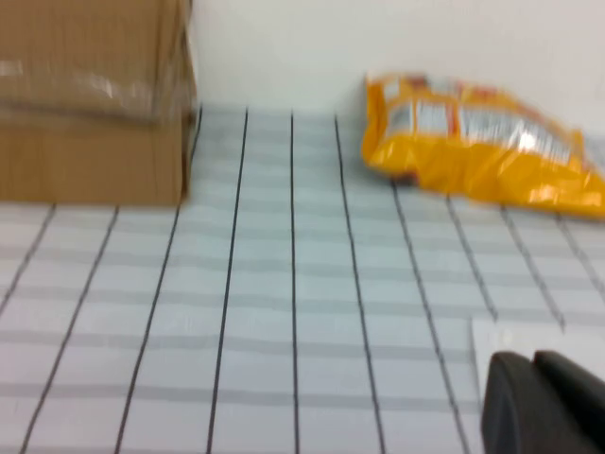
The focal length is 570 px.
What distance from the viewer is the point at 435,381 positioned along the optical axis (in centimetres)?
37.7

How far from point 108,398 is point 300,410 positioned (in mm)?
113

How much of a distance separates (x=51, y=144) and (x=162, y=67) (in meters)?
0.107

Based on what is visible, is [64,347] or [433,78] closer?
[64,347]

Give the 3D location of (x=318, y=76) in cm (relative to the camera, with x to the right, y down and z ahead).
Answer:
(1.9, -17.7, 62.0)

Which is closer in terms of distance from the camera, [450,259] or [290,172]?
[450,259]

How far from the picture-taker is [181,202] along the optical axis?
0.484 m

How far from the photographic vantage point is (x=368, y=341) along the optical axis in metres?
0.397

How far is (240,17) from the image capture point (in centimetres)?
57.5

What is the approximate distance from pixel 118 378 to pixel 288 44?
39.1cm

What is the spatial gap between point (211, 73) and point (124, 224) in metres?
0.228

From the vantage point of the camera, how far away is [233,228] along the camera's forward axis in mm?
477

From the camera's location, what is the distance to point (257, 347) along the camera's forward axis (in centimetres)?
38.0

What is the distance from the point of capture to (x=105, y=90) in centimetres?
38.6

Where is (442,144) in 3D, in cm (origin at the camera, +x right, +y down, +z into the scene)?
(12.5, -8.4, 50.5)

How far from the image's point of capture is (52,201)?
463 mm

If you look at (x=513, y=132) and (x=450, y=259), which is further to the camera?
(x=513, y=132)

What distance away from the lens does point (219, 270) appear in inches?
17.06

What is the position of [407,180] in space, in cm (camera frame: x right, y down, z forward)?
(10.2, -5.7, 54.1)

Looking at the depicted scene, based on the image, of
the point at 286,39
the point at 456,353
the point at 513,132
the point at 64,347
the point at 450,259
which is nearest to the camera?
the point at 64,347

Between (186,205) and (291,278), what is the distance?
0.397 feet

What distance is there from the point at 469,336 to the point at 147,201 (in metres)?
0.272

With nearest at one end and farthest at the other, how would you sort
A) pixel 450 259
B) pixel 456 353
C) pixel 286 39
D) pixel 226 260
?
pixel 456 353 → pixel 226 260 → pixel 450 259 → pixel 286 39
